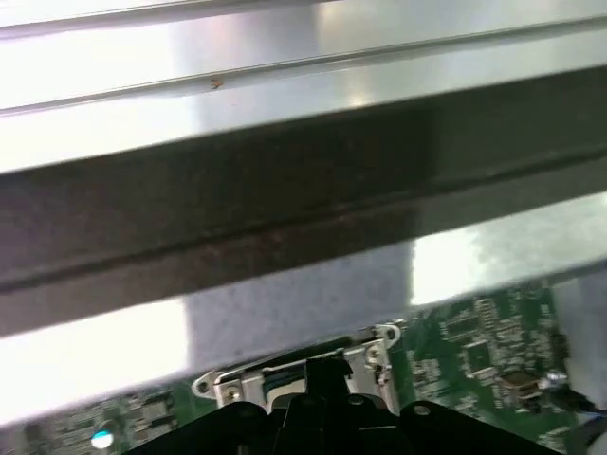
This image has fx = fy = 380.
How much more distant than the spot at x=505, y=438 is the spot at x=119, y=111? No need to be exact. About 10 centimetres.
How far does the camera sit from the spot at x=606, y=340? No need to be exact. About 23 centimetres.
the depth at the spot at x=533, y=400? No need to be exact. About 20 centimetres.
